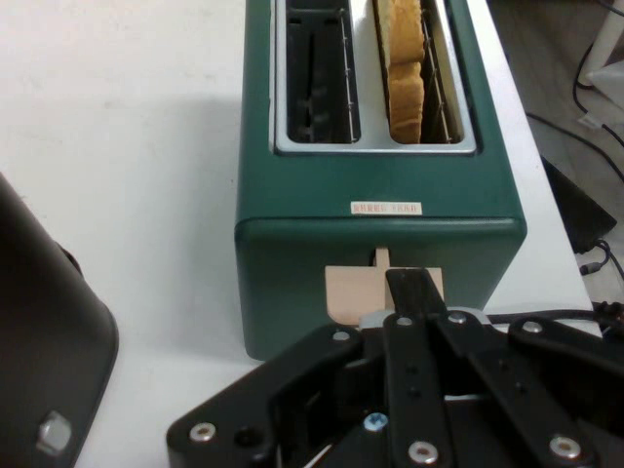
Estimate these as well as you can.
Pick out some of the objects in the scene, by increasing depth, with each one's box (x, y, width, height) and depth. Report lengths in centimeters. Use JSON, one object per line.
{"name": "bread slice", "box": [375, 0, 50, 144], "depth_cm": 25.4}
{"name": "green toaster", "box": [235, 0, 291, 360], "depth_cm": 25.6}

